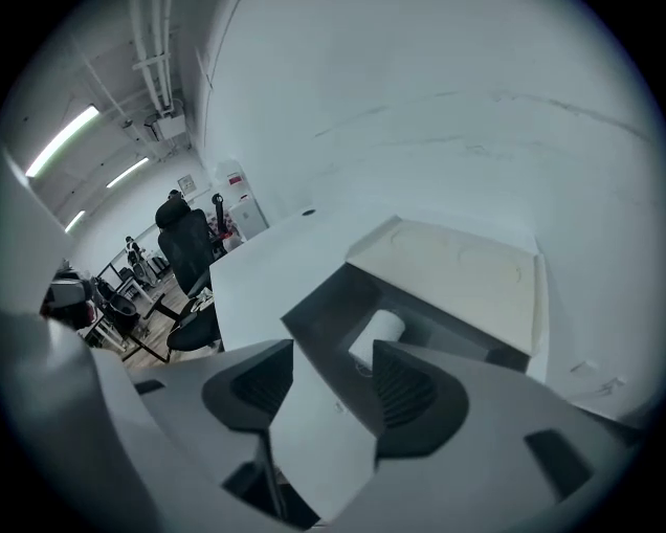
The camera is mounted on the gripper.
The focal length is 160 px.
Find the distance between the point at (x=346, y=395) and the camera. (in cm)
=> 14.8 centimeters
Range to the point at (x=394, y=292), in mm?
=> 197 millimeters
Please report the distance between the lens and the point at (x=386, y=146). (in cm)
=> 36.3 centimeters
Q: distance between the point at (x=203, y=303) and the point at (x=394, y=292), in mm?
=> 1237 millimeters
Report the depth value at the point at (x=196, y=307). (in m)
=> 0.896 meters
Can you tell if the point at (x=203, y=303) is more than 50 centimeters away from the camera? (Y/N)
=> Y
